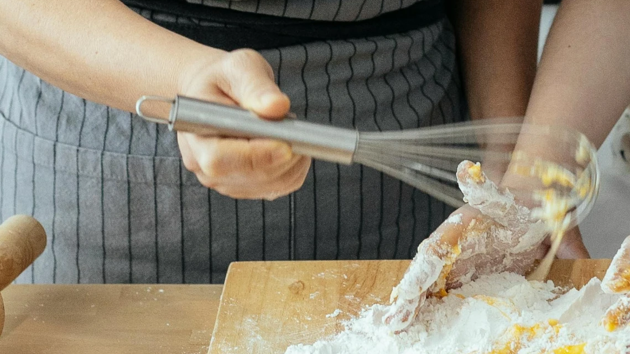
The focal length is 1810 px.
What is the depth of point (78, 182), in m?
1.199
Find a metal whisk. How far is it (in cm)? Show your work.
Location: (414, 147)
Edge pixels: (137, 112), (595, 175)
Size in pixels = sqrt((595 - 137)^2 + (175 - 112)^2) = 462 px
True size ≈ 28.0 cm
Distance from the camera = focal length * true size / size in pixels = 1810 * 28.0 / 462 = 109.7 cm
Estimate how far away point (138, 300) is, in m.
1.129
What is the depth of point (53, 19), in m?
1.026
